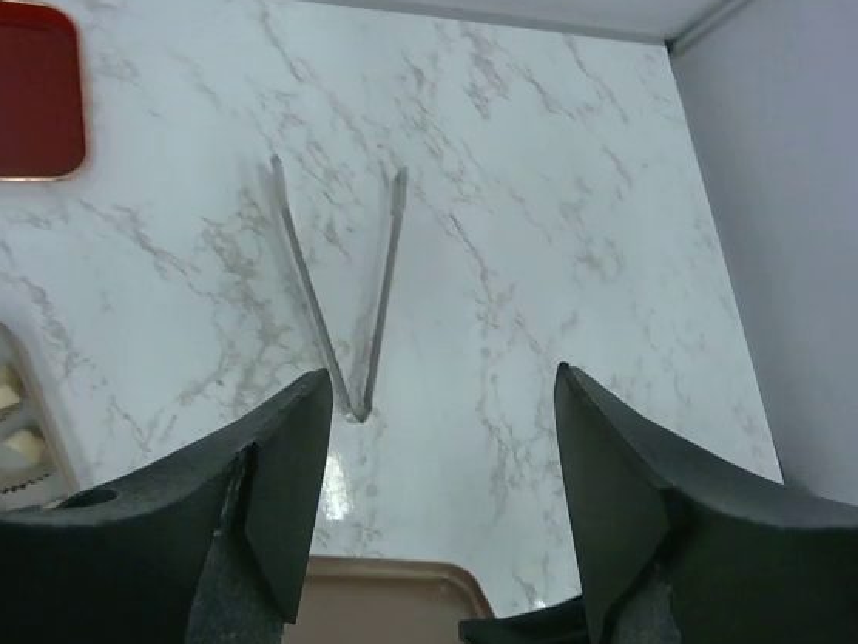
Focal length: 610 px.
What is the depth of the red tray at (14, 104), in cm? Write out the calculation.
Actual span ≈ 15.9 cm
Edge pixels: (15, 2), (15, 179)
Span in the image = 179 - 2 = 177 px
Distance = focal length * actual span / span in the image = 610 * 15.9 / 177 = 54.8 cm
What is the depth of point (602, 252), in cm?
78.6
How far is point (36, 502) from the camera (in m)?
0.452
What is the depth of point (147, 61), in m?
0.579
